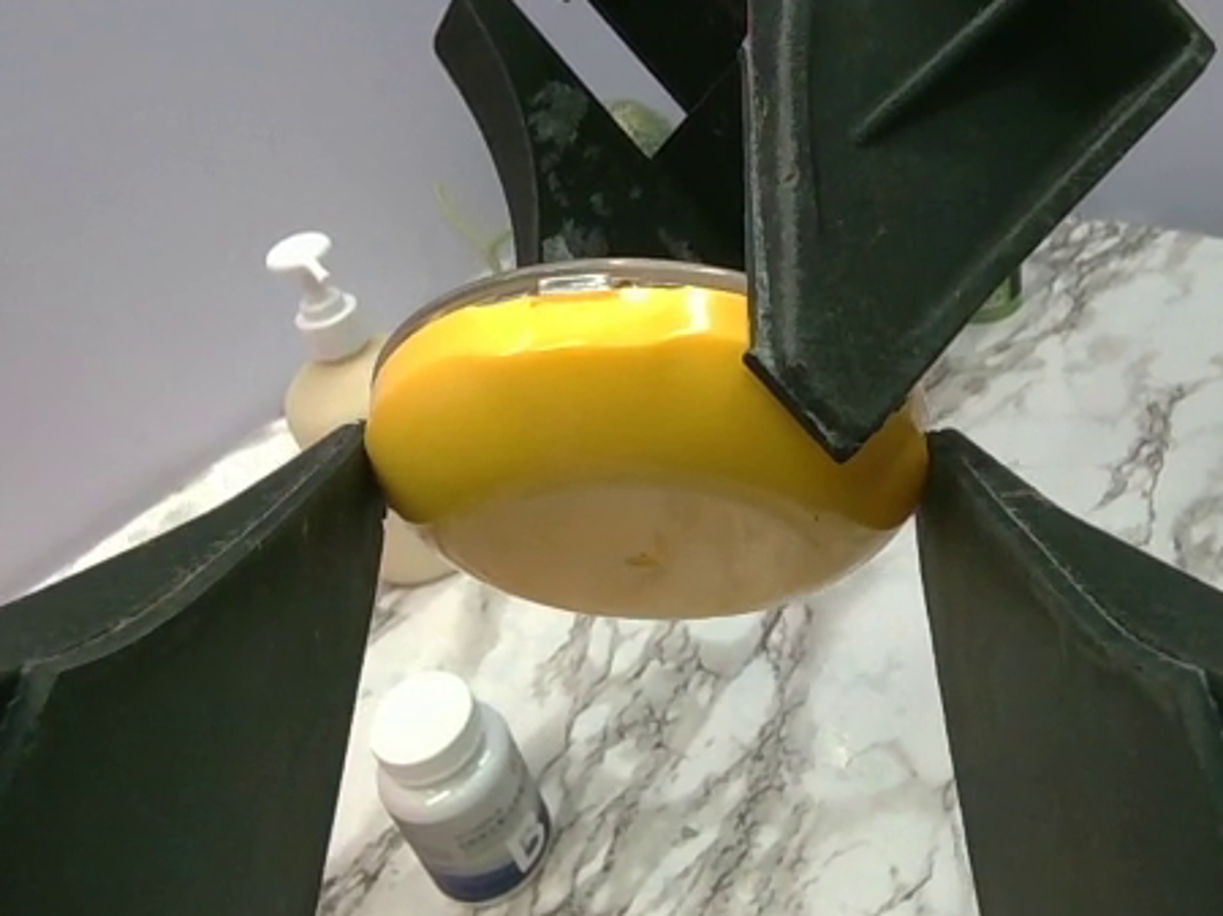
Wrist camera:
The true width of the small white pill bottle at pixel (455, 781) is 4.9 cm.
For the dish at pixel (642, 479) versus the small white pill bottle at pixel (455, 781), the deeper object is the small white pill bottle.
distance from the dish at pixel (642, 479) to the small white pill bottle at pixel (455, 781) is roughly 30.7 cm
